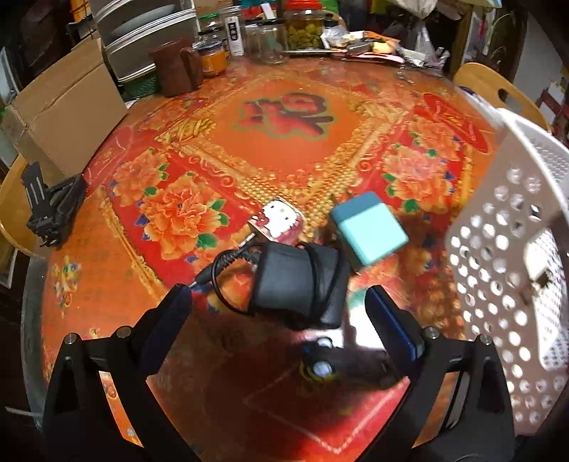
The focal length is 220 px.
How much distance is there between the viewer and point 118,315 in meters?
0.148

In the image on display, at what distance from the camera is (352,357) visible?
0.410 feet

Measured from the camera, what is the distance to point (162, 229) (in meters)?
0.191

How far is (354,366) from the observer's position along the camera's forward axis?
121 mm

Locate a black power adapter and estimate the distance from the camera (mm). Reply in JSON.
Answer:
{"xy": [298, 282], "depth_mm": 118}

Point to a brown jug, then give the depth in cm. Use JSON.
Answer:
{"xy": [170, 67], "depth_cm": 29.3}

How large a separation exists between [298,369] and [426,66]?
72.5 cm

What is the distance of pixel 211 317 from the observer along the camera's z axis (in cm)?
14.8

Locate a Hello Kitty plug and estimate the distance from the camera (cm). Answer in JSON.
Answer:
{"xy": [279, 221], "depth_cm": 14.5}

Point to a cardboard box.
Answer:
[64, 106]

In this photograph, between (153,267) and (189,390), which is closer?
(189,390)

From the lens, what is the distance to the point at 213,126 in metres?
0.267

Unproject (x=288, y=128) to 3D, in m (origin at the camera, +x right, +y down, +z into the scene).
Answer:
(0.012, -0.116, 0.248)

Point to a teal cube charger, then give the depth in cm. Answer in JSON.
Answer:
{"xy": [370, 231], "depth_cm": 13.7}

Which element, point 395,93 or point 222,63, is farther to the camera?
point 222,63

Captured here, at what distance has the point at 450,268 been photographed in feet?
0.478

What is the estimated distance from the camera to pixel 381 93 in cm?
29.4

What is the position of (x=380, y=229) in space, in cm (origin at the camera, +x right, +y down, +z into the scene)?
(6.9, 0.3, 13.8)

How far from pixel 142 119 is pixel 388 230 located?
0.427 meters

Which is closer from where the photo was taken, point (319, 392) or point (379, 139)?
point (319, 392)

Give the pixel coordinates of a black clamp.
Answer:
(49, 210)

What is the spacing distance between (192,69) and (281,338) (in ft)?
1.456

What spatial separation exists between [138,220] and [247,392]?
7.58 inches
